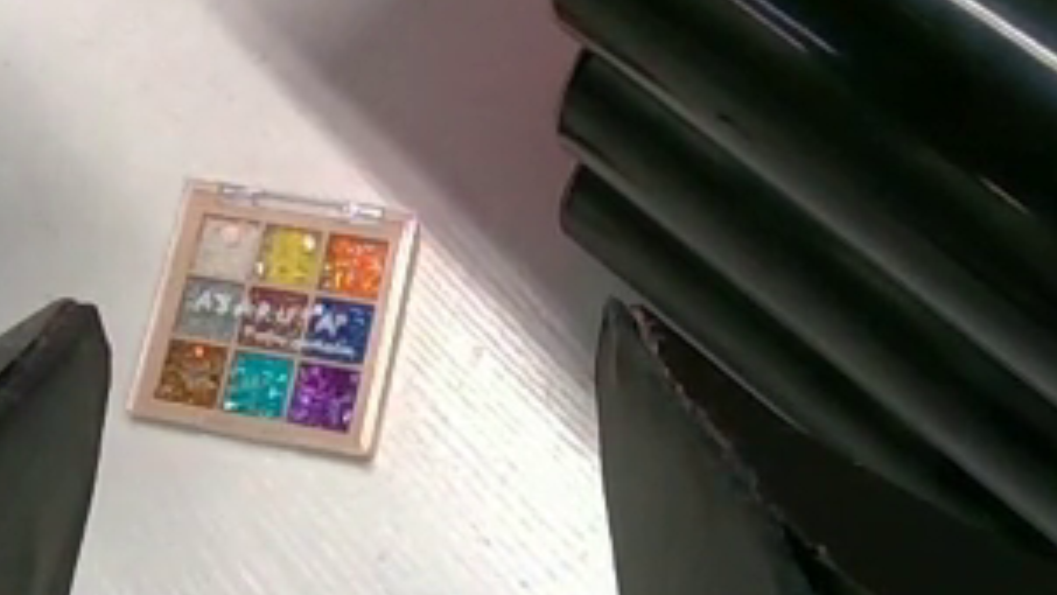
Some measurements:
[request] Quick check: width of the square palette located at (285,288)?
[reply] ~2.7 inches
